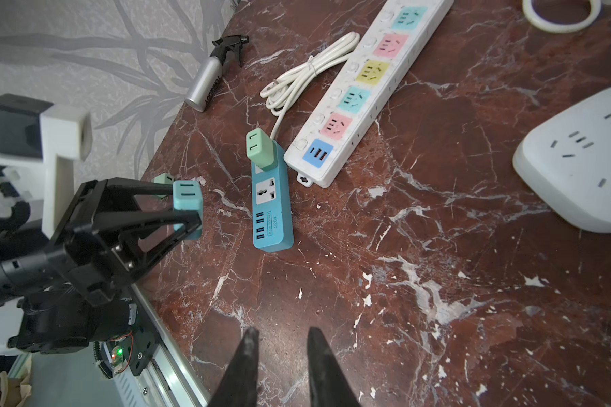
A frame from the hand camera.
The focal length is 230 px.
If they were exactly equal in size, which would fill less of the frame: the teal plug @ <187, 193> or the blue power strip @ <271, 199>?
the blue power strip

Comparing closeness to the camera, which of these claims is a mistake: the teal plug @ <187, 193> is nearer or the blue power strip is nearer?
the blue power strip is nearer

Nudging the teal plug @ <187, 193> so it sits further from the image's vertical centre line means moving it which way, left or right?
left

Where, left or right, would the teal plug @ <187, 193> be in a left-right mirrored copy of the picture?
right

